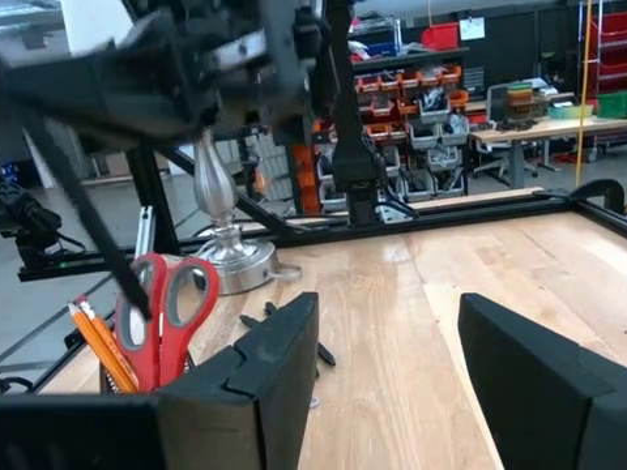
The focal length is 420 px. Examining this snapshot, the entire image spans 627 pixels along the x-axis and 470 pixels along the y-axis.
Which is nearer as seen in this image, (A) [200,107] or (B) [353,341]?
(A) [200,107]

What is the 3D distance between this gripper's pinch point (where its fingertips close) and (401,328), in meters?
0.355

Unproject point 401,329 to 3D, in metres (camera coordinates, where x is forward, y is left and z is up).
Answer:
(0.443, -0.094, -0.100)

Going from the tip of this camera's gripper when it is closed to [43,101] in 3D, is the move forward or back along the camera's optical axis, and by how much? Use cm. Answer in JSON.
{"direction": "forward", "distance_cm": 8.9}

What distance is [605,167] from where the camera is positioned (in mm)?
3565

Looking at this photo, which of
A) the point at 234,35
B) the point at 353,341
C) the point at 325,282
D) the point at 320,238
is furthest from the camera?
the point at 320,238

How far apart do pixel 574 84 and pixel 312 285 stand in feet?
12.719

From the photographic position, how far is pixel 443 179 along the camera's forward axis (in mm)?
2244

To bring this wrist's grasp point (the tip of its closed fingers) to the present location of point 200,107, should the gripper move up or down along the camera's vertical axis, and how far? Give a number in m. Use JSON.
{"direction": "up", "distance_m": 0.087}

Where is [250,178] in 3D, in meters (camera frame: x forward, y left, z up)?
(3.585, 0.517, 0.472)

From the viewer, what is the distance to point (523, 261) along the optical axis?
0.541 metres

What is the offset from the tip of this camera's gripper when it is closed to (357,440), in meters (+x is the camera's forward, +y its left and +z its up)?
(0.205, -0.013, -0.134)

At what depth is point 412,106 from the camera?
2131 mm

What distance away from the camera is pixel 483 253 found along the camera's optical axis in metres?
0.584

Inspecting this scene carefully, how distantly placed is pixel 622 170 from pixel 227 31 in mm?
4196

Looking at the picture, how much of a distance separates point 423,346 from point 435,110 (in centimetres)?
192.4

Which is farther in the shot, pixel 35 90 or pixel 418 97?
pixel 418 97

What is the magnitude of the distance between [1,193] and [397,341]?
0.666 metres

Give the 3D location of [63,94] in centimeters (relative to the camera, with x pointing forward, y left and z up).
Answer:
(20.2, 11.3, 6.4)

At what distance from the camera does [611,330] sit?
0.374 meters

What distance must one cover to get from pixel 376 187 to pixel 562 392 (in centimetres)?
68.1

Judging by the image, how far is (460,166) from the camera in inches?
87.64

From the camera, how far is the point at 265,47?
20.0 cm

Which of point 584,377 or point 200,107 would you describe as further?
point 200,107

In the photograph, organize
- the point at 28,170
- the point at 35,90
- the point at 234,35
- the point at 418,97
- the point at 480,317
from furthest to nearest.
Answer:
1. the point at 28,170
2. the point at 418,97
3. the point at 234,35
4. the point at 35,90
5. the point at 480,317

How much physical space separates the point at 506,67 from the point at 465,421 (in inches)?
151.82

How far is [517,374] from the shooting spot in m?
0.073
